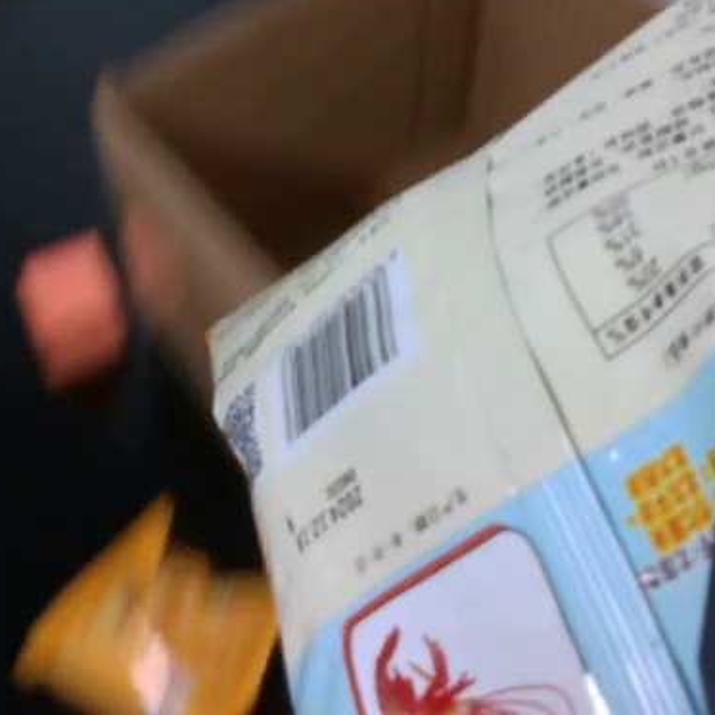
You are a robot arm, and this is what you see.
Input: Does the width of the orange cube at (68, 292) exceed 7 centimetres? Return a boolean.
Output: false
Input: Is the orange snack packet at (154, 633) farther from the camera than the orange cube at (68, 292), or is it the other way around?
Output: The orange cube.
